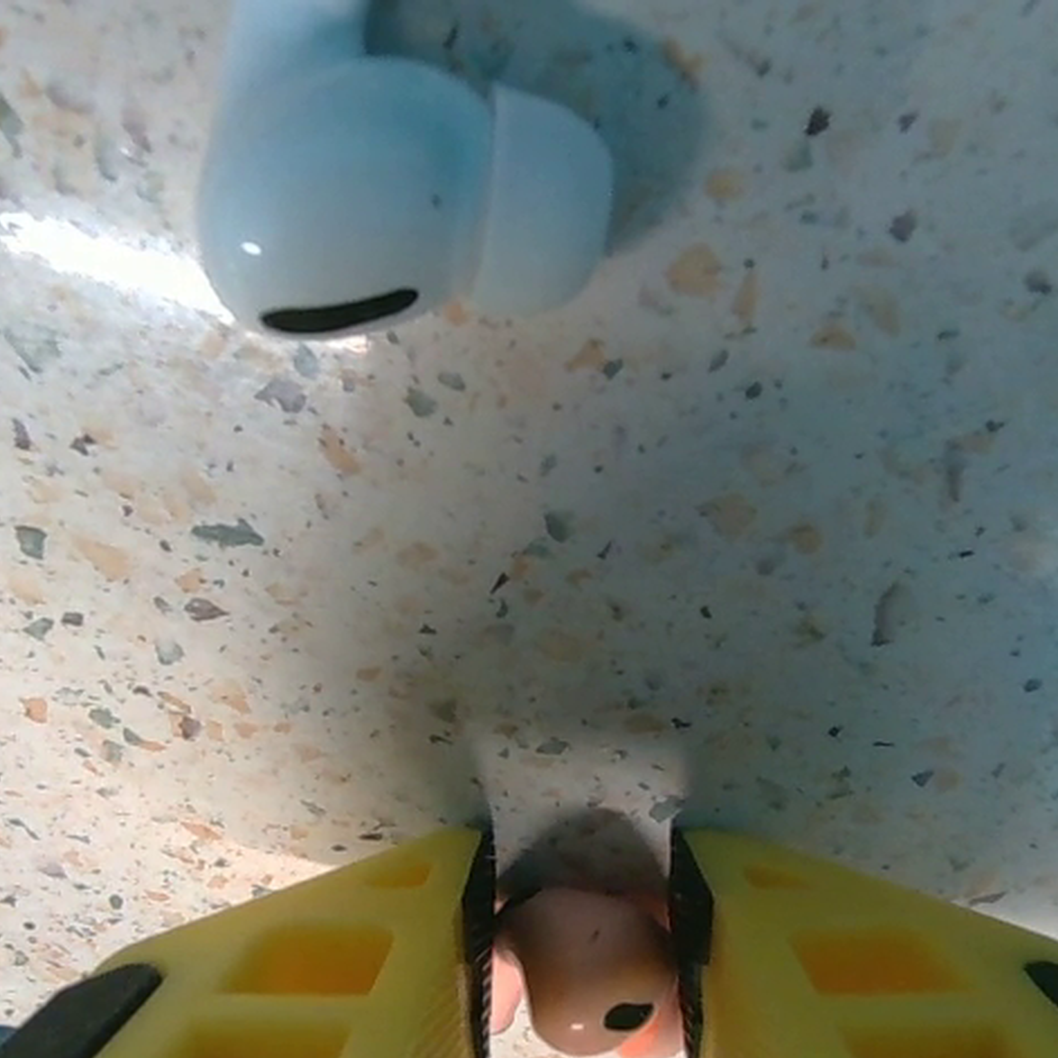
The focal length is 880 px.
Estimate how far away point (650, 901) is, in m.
0.095
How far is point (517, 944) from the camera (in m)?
0.089
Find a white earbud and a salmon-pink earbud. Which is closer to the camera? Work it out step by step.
White earbud: pixel (400, 192), depth ≈ 4.4 cm
Salmon-pink earbud: pixel (591, 982), depth ≈ 8.4 cm
Comparison: 4.4 < 8.4
Closer: white earbud
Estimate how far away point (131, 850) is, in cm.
9.7
